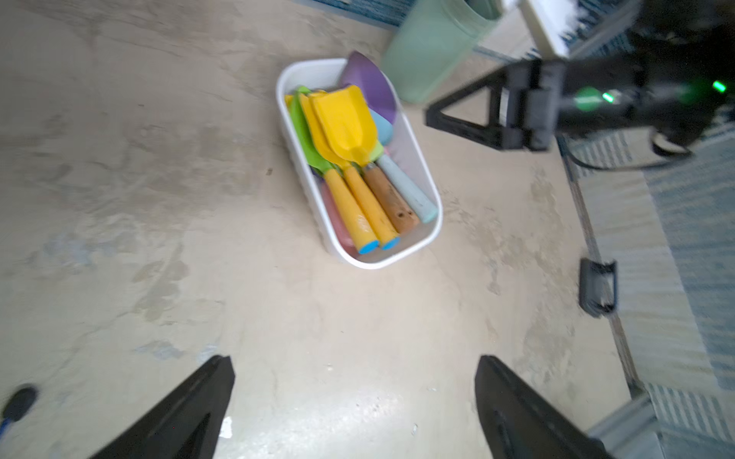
- Tell me how to nudge the arm so it's aiming right at the mint-green cup at (430, 52).
Options: left: 11 centimetres, down: 13 centimetres | right: 11 centimetres, up: 13 centimetres | left: 11 centimetres, up: 13 centimetres | right: 11 centimetres, down: 13 centimetres
- right: 11 centimetres, up: 13 centimetres
- gripper pushed 20 centimetres where it points... still short of the mint-green cup at (430, 52)?
Options: No | Yes
- Yes
